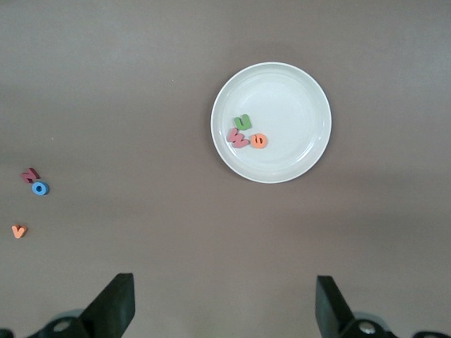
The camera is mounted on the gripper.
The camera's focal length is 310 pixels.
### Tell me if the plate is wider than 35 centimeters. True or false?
false

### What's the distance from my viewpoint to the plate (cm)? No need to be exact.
I'd say 52 centimeters.

